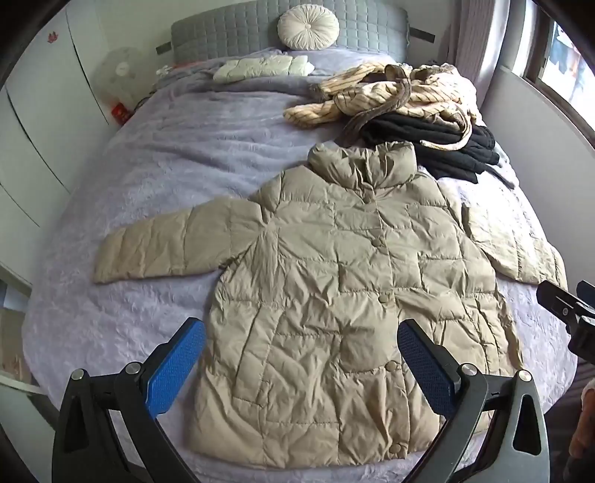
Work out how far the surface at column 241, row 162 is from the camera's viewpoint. Its depth is about 50.4 centimetres.
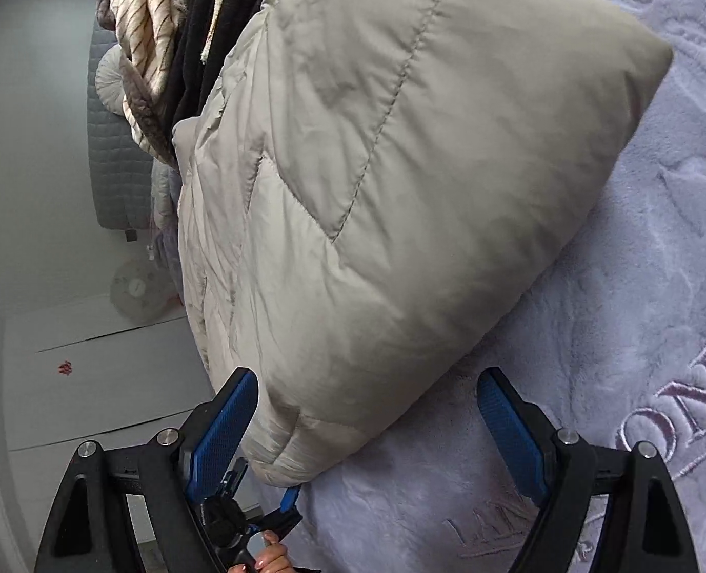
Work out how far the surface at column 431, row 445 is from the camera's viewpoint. Its depth is about 16.6 centimetres.
